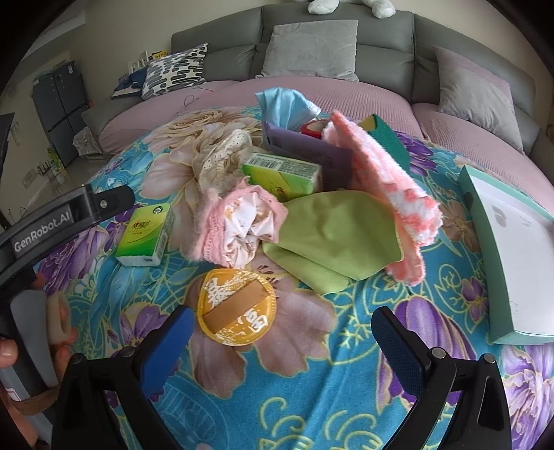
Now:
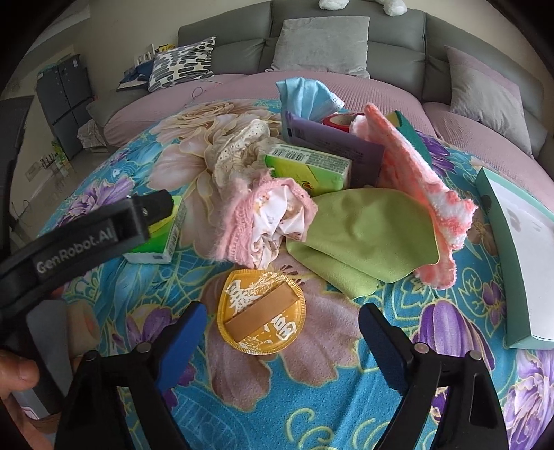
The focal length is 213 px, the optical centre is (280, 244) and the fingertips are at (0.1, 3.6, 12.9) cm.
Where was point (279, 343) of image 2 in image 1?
[252, 334]
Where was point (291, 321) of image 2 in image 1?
[262, 314]
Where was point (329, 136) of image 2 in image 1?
[302, 143]
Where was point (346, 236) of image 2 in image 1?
[317, 237]
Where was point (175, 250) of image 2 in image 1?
[164, 253]
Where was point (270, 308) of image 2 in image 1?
[243, 303]
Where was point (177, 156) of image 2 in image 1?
[167, 165]
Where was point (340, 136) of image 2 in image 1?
[312, 143]
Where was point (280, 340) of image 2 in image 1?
[253, 332]
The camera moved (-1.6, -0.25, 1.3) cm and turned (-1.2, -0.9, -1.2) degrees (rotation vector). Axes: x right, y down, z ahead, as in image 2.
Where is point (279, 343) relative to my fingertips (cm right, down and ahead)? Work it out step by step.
In image 1: (252, 334)
Lens distortion: too large to triangulate
Estimated depth ≈ 10.9 cm
Right of the camera ≈ -0.1 cm
Down from the camera ≈ 5.5 cm
From the fingertips = (right, down, depth) - fingertips = (-0.1, 5.5, 10.9) - (0.1, 3.6, 12.9) = (-0.2, 1.9, -2.0) cm
Between the fingers? maybe
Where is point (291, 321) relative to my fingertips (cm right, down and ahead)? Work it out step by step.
In image 1: (262, 314)
Lens distortion: small
Without the rotation = (262, 314) rotated by (1.2, 0.9, 1.2) degrees = (264, 309)
Shift in x = 264 - 291 = -27 px
Pixels from centre = 264 - 280 = -16 px
Depth = (focal length · move right - pixels from centre · move ahead) / shift = (213 · (-1.6) - (-16) · 1.3) / (-27) = (-340.8 - (-20.8)) / (-27) = -320 / (-27) = 11.9 cm
Right of the camera ≈ 0.6 cm
Down from the camera ≈ 4.5 cm
From the fingertips = (right, down, depth) - fingertips = (0.6, 4.5, 11.9) - (0.1, 3.6, 12.9) = (0.5, 0.9, -1.0) cm
Between the fingers? yes
